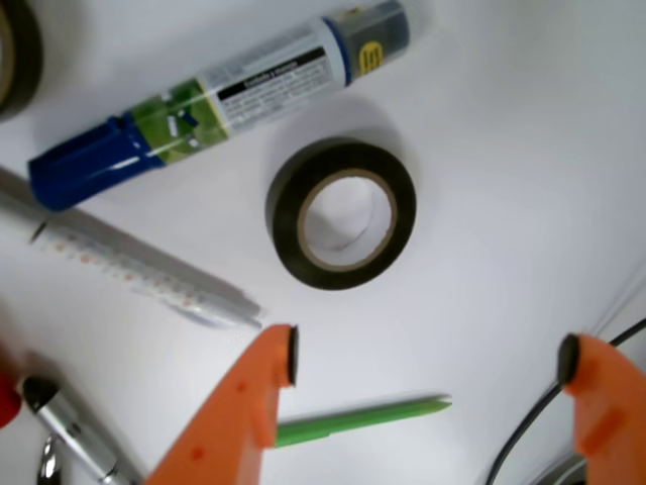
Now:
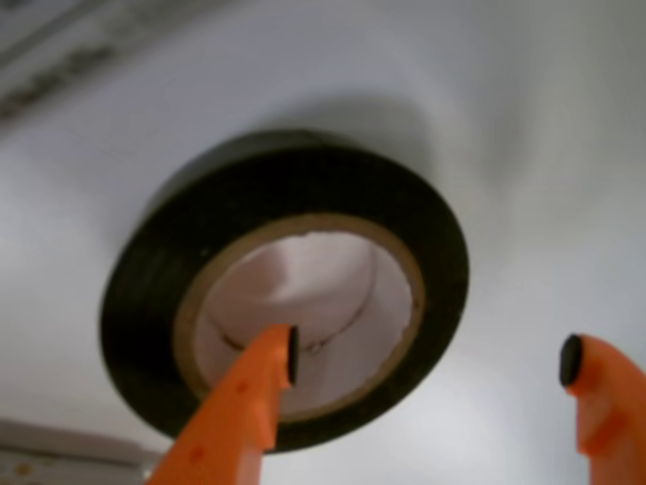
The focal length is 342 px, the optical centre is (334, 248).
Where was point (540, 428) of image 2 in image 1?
[462, 336]
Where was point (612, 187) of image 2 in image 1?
[491, 180]
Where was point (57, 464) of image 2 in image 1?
[212, 292]
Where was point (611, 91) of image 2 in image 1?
[486, 132]
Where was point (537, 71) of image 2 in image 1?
[450, 121]
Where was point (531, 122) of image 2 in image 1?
[448, 144]
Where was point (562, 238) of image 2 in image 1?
[466, 205]
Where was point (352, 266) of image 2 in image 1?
[363, 205]
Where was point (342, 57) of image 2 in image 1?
[369, 110]
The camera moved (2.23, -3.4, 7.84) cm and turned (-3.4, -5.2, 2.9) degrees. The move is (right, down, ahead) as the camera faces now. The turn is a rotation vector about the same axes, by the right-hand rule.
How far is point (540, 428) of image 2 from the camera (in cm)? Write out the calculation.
Match in image 1: (462, 336)
Lens distortion: small
Without the rotation = (462, 336) rotated by (3.4, 5.2, -2.9) degrees = (501, 310)
Shift in y = 310 - 428 = -118 px
Pixels from centre = 310 - 248 = 62 px
Depth = (focal length * move down - pixels from centre * move ahead) / shift = (342 * (-3.4) - 62 * 7.84) / (-118) = (-1162.8 - 486.08) / (-118) = -1648.88 / (-118) = 14.0 cm
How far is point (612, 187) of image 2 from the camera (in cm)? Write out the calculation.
Match in image 1: (491, 180)
Lens distortion: small
Without the rotation = (491, 180) rotated by (3.4, 5.2, -2.9) degrees = (529, 146)
Shift in x = 529 - 612 = -83 px
Pixels from centre = 529 - 334 = 195 px
Depth = (focal length * move right - pixels from centre * move ahead) / shift = (342 * 2.23 - 195 * 7.84) / (-83) = (762.66 - 1528.8) / (-83) = -766.14 / (-83) = 9.2 cm
